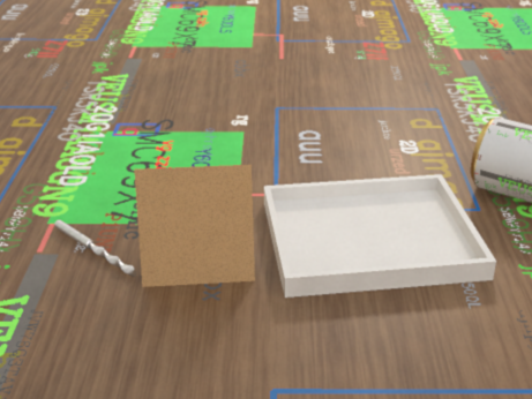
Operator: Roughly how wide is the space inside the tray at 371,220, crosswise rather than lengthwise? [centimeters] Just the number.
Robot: 10.0
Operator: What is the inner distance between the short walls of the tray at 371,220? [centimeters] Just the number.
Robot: 12.3
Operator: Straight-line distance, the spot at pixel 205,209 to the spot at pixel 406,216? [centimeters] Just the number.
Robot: 15.1
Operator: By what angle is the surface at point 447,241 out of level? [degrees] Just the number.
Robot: 0
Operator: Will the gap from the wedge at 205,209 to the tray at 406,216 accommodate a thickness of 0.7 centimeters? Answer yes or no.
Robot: yes
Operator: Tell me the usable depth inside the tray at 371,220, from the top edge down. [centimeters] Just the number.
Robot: 1.0
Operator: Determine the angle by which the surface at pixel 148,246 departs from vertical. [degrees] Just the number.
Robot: 15
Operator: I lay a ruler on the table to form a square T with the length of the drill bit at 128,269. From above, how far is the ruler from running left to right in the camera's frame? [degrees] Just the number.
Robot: 47
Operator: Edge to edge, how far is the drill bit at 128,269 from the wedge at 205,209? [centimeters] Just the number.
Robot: 0.4
